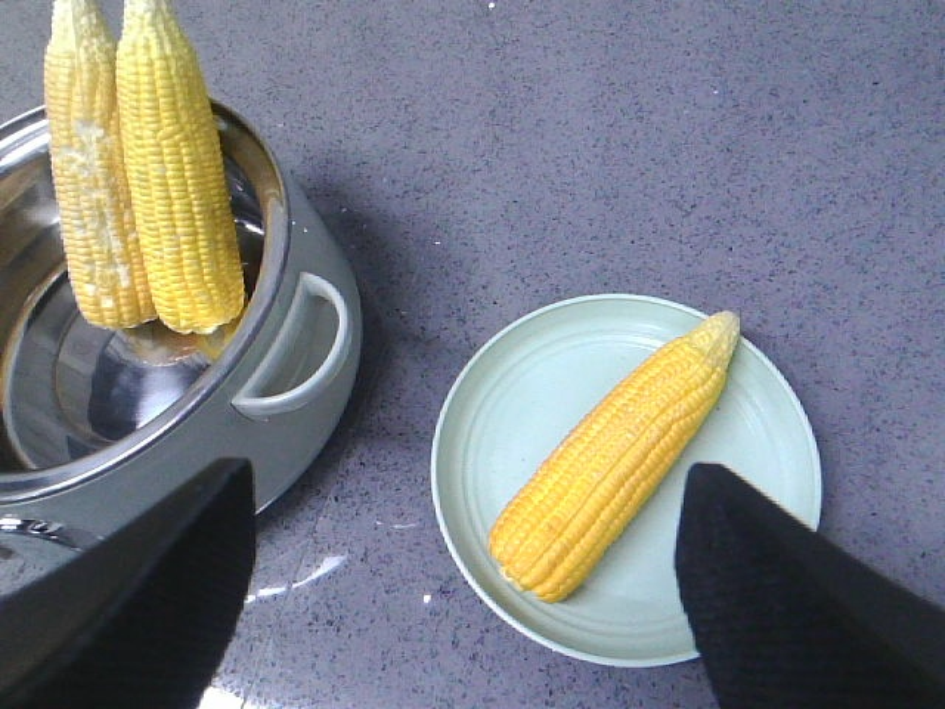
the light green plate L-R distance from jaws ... 4.3 cm to the right.
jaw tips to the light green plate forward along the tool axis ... 28.7 cm.
